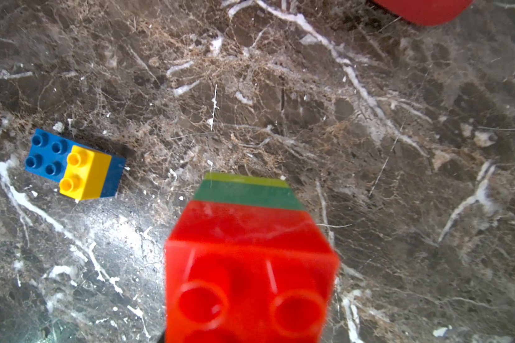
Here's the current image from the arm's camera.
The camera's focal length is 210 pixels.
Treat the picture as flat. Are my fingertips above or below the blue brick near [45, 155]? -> below
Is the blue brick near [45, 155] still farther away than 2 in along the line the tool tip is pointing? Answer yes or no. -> yes
